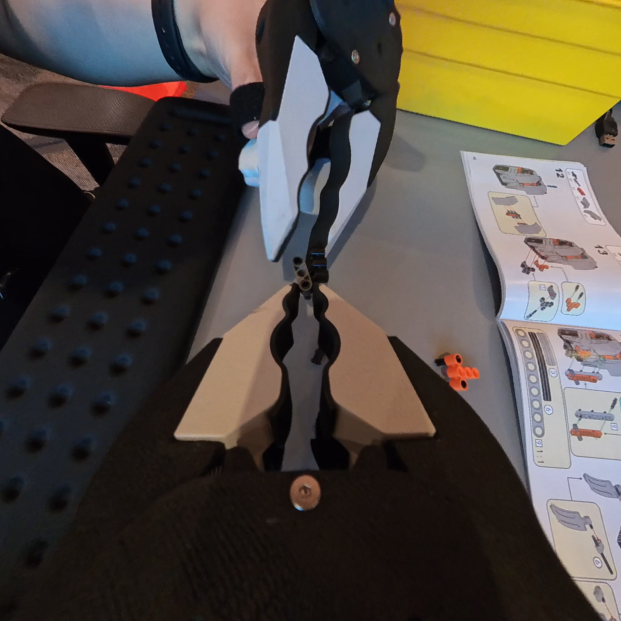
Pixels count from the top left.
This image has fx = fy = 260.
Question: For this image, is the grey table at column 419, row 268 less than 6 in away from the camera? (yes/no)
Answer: No.

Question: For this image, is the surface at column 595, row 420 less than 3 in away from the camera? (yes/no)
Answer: No.

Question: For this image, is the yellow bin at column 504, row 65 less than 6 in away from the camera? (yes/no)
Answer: No.

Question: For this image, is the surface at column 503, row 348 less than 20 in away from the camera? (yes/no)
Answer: Yes.

